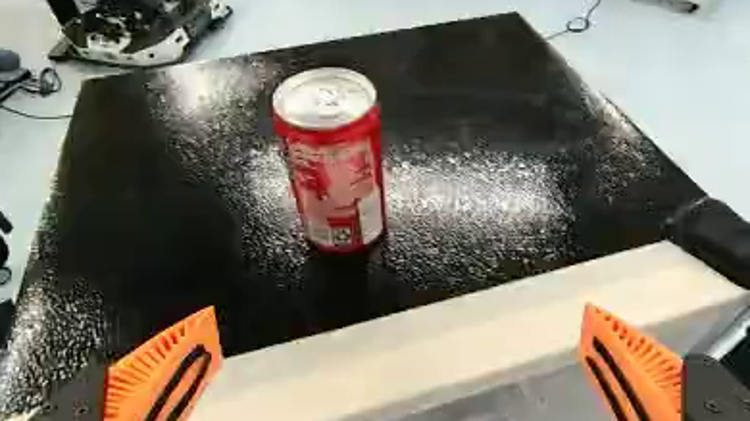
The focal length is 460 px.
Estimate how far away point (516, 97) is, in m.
0.415
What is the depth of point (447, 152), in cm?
36.4
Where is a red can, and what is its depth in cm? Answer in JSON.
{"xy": [333, 166], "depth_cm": 24.5}
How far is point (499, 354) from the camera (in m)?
0.250
